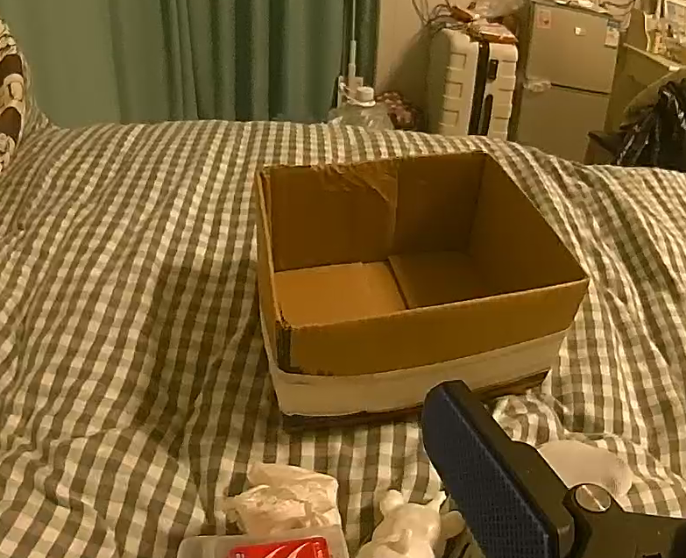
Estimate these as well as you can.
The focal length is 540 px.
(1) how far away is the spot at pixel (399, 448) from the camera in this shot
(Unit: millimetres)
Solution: 364mm.
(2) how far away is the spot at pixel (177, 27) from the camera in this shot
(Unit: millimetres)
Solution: 2055mm.
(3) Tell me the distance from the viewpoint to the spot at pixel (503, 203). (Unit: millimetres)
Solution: 463mm.
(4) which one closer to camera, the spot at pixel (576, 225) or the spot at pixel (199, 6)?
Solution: The spot at pixel (576, 225).
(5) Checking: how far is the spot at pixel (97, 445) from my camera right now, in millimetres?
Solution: 331mm.
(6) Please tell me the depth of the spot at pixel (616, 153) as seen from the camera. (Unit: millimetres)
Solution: 1527mm.
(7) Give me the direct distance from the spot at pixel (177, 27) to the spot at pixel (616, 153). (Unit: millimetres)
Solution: 1801mm.
